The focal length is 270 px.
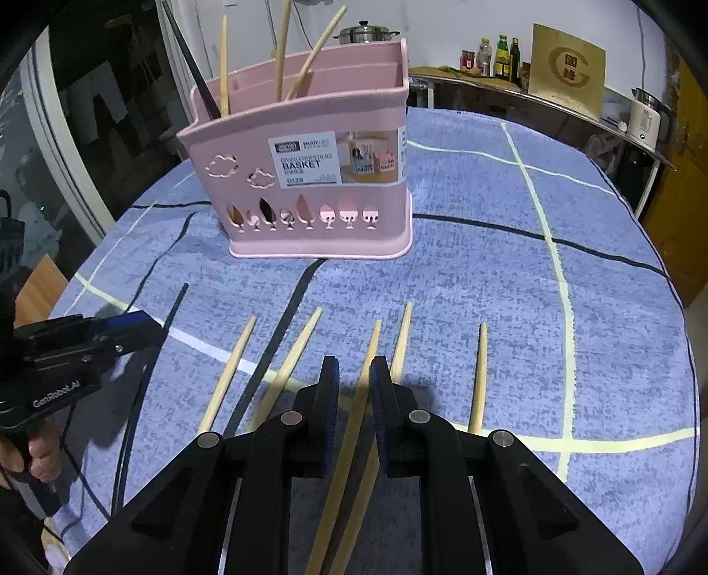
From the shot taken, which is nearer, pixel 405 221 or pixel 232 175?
pixel 232 175

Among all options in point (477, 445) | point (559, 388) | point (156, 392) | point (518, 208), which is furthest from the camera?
point (518, 208)

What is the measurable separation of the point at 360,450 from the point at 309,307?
88mm

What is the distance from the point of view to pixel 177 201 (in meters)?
0.299

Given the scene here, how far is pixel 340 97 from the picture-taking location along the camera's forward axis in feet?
0.341

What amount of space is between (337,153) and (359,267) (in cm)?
7.4

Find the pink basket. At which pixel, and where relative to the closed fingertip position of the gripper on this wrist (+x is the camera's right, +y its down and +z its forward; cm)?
(305,176), offset (-2.8, -10.6, 1.6)

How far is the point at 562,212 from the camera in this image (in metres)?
0.193

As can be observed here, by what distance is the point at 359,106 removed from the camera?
0.107 metres

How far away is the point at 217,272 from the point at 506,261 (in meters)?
0.212

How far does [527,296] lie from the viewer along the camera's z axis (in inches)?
5.68

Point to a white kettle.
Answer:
(646,119)

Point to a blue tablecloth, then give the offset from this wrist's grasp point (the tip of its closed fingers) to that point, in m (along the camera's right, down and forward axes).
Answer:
[508, 288], offset (0.096, -0.042, 0.021)

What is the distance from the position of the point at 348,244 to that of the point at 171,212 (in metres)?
0.260

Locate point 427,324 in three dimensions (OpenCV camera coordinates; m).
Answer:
(0.041, 0.015, 0.144)

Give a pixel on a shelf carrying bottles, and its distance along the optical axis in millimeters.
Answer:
(479, 79), 669 millimeters

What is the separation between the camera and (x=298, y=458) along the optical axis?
0.209 ft

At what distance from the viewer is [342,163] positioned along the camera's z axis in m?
0.135

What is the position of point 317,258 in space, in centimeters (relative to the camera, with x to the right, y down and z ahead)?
(-2.4, -2.6, 18.5)

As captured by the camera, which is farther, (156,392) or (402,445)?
(156,392)

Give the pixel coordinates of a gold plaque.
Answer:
[568, 66]

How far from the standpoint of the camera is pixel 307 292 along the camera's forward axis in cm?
16.9
